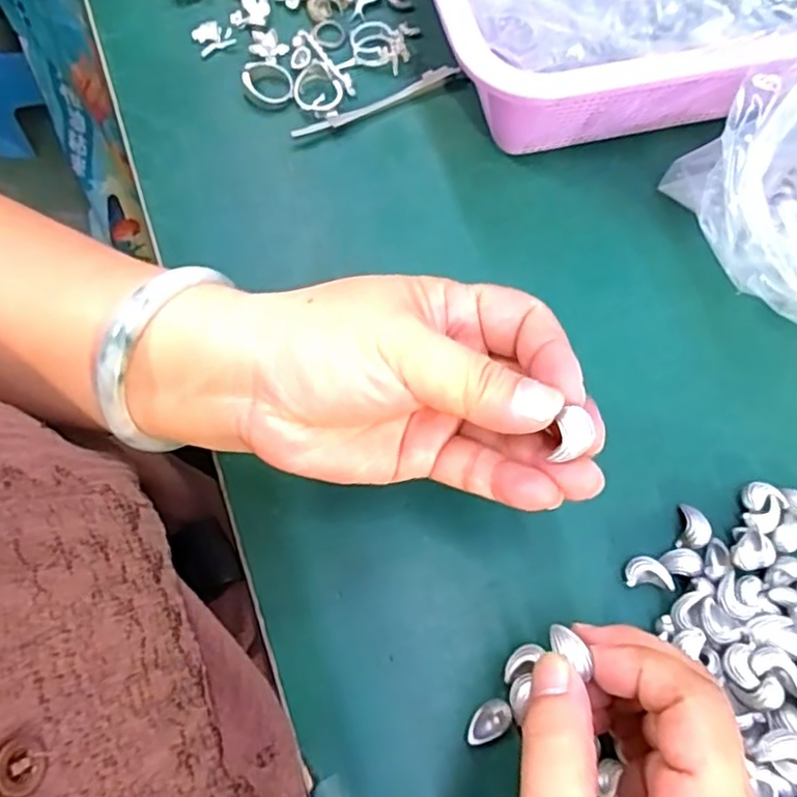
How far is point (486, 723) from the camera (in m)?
0.267
